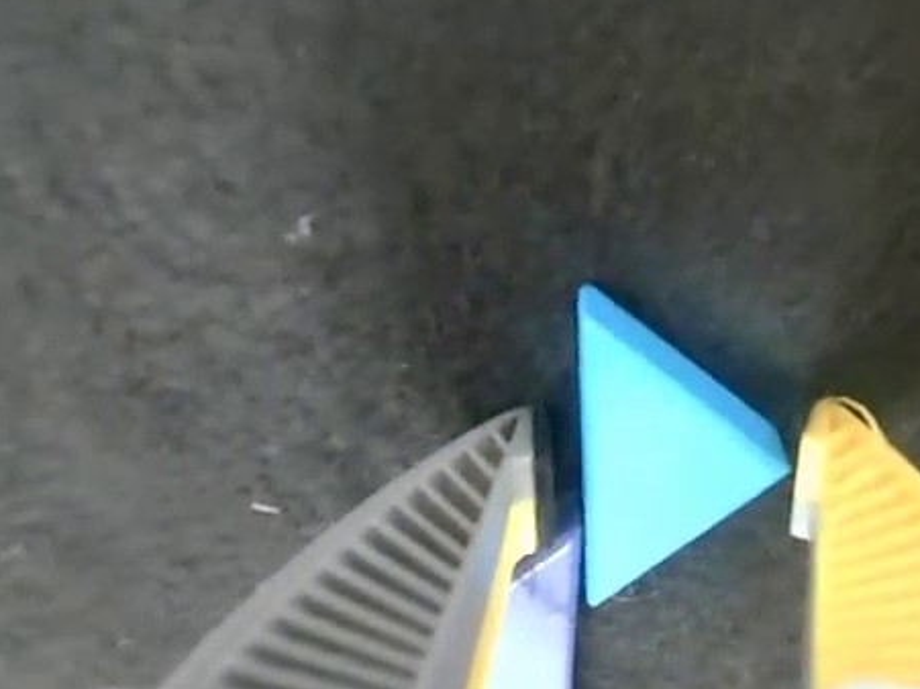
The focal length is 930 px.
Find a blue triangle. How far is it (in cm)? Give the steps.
Position in the image: (680, 453)
Opposite edges: (583, 445), (780, 440)
Span in pixels = √((780 − 583)² + (445 − 440)²) = 197 px
True span ≈ 2.4 cm
Depth = focal length × true span ÷ span in pixels = 930 × 2.4 ÷ 197 = 11.3 cm
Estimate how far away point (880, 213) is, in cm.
9.6
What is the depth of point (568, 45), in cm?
8.5
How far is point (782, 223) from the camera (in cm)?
9.6
